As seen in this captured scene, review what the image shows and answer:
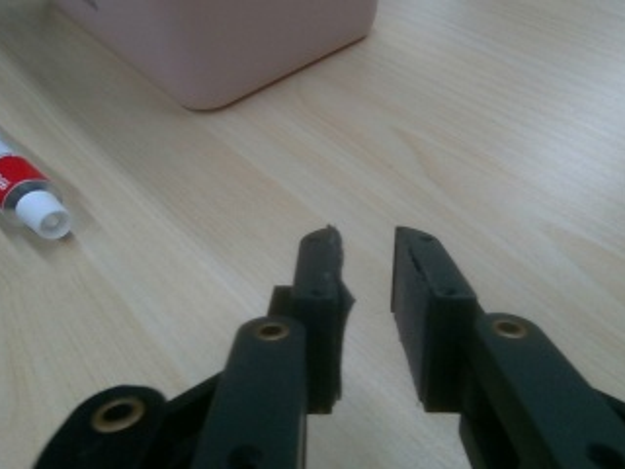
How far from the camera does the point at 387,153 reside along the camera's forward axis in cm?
20.6

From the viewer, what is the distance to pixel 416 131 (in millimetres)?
215

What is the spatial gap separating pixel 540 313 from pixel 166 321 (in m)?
0.14

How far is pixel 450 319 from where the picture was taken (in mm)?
74

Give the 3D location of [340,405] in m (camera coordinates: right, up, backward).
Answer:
(0.009, -0.054, -0.134)

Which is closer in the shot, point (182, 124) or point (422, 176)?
point (422, 176)

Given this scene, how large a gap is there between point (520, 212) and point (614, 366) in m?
0.07

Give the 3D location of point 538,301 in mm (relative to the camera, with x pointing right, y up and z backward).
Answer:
(84, -25, -155)

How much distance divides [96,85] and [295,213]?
0.492 feet

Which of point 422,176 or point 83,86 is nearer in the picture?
point 422,176

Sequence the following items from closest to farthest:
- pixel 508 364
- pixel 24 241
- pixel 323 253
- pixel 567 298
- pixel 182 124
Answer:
pixel 508 364 < pixel 323 253 < pixel 567 298 < pixel 24 241 < pixel 182 124

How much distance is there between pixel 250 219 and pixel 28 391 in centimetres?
9.6

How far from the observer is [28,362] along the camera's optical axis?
14.5cm

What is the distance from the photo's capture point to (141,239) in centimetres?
17.6

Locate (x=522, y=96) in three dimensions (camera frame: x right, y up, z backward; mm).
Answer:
(118, 77, -233)

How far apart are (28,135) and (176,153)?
0.08m

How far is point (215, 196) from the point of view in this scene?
0.623 feet

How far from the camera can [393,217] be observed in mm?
181

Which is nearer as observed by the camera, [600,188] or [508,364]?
[508,364]

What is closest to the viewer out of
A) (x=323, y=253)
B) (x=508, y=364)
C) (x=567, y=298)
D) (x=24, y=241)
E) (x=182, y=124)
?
(x=508, y=364)

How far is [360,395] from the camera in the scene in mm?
136

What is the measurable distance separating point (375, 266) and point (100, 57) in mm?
217

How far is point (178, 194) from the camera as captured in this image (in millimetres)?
191
